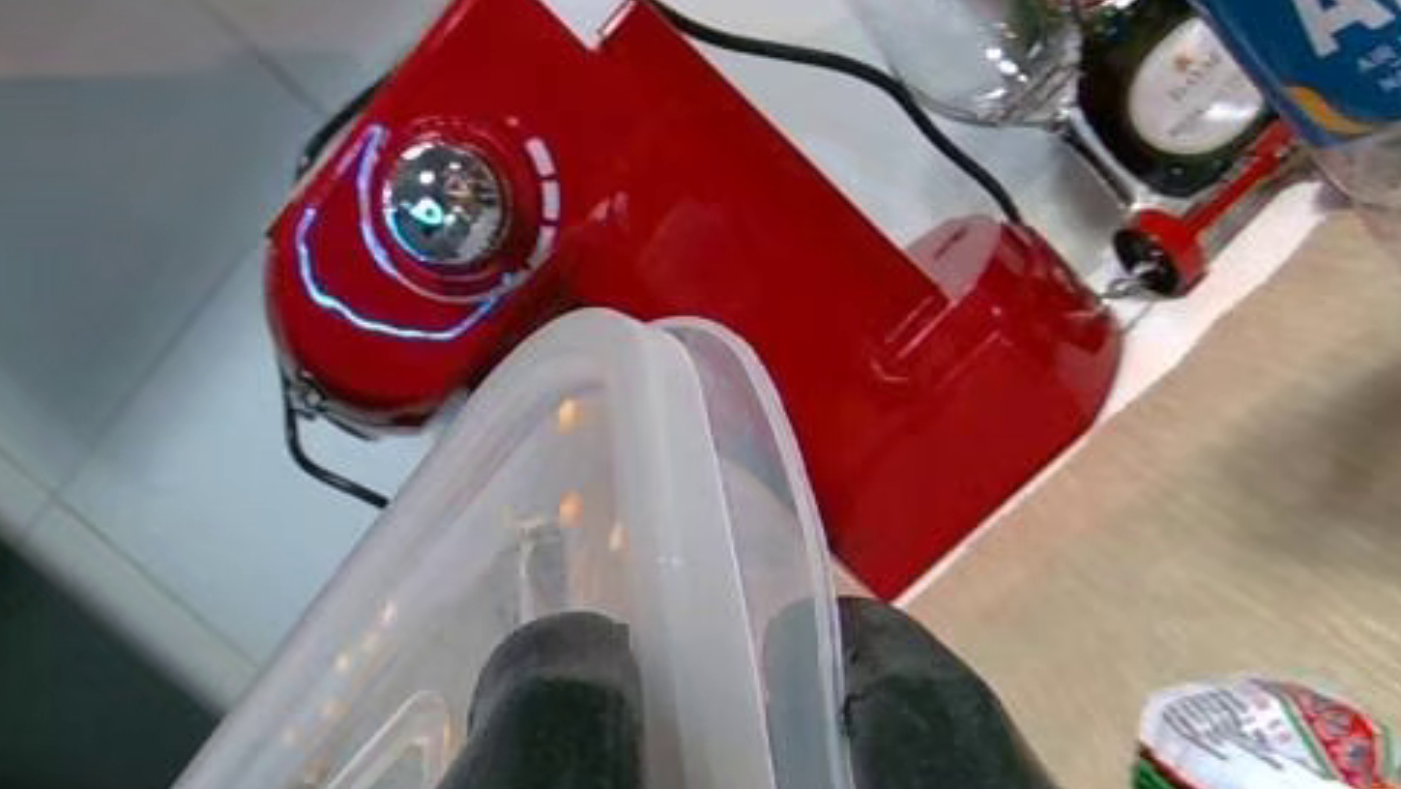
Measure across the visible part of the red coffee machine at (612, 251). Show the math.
Physical span ≈ 30.8 cm
Edge pixels: (321, 160), (1102, 404)
Apparent span = √((1102 − 321)² + (404 − 160)²) = 818 px
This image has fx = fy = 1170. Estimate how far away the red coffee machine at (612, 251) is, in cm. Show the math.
Distance from the camera = focal length × physical span ÷ apparent span = 1170 × 30.8 ÷ 818 = 44.1 cm
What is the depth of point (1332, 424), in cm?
30.8
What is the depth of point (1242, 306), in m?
0.42
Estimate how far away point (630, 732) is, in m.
0.07
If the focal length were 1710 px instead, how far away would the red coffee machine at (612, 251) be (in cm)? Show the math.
Distance from the camera = focal length × physical span ÷ apparent span = 1710 × 30.8 ÷ 818 = 64.4 cm
